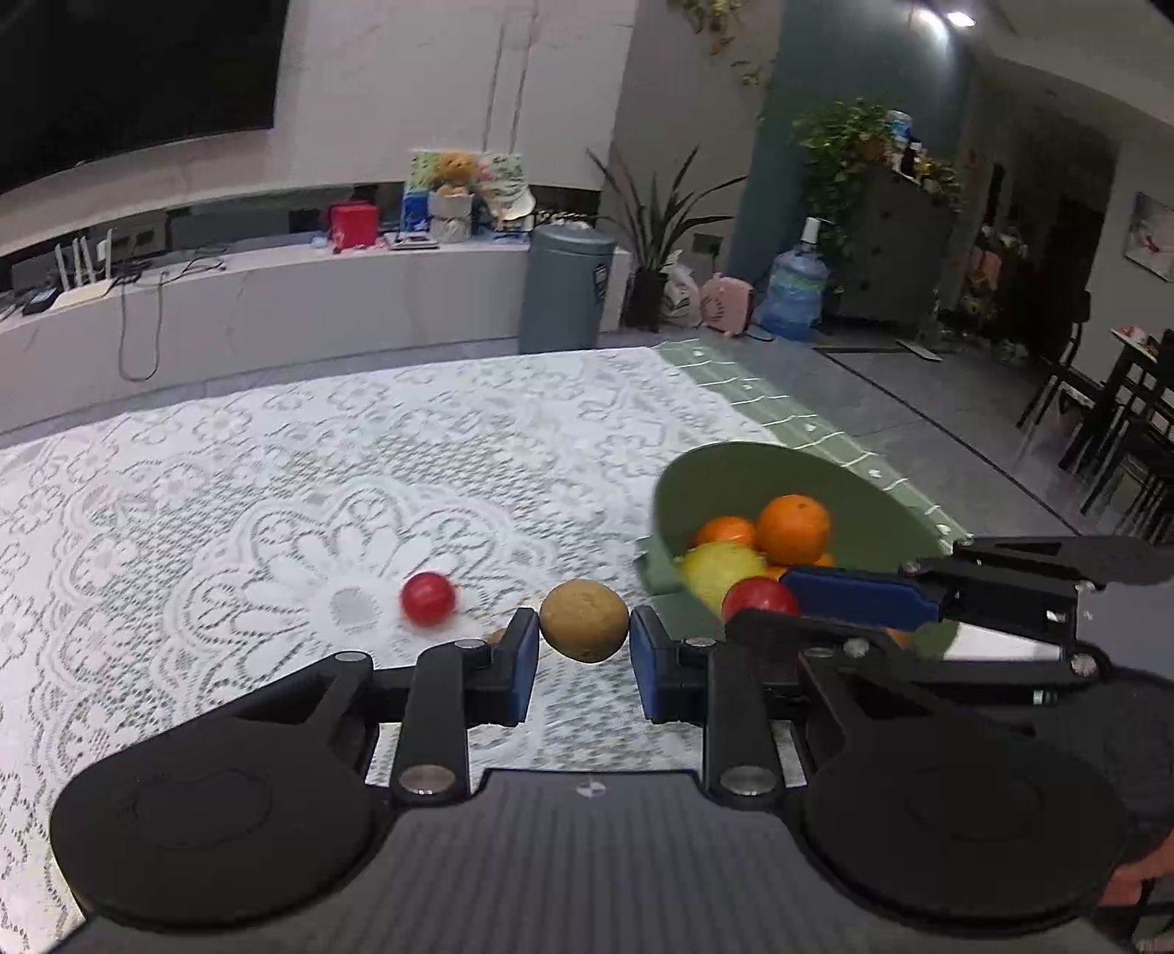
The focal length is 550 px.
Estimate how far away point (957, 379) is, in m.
2.59
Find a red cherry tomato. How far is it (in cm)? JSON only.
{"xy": [425, 597], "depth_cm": 28.6}
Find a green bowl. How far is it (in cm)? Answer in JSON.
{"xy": [735, 478], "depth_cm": 36.1}
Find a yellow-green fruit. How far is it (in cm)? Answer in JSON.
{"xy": [580, 617], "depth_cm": 14.6}
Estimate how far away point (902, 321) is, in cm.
290.3
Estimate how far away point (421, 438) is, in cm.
45.3
